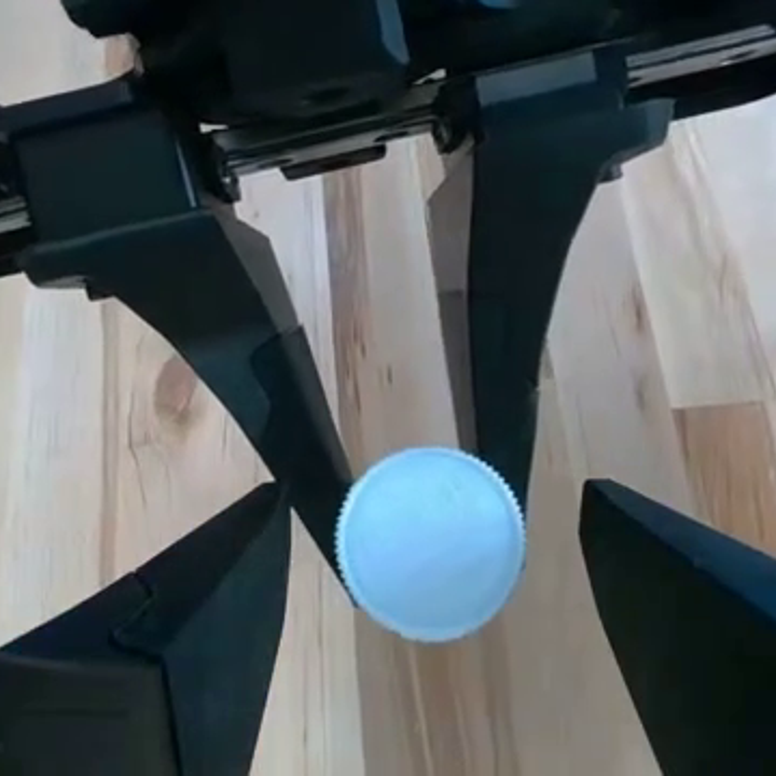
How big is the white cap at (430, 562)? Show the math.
True span ~ 2.6 cm
Edges: (430, 449), (430, 641)
Span in pixels = 641 - 449 = 192 px
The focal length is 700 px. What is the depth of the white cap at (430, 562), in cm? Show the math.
Distance from the camera = focal length * true span / span in pixels = 700 * 2.6 / 192 = 9.5 cm
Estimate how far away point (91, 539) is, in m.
0.262
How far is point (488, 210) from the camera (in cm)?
10.6
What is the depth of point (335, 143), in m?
0.118
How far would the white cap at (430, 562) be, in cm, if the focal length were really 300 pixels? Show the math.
Distance from the camera = focal length * true span / span in pixels = 300 * 2.6 / 192 = 4.1 cm
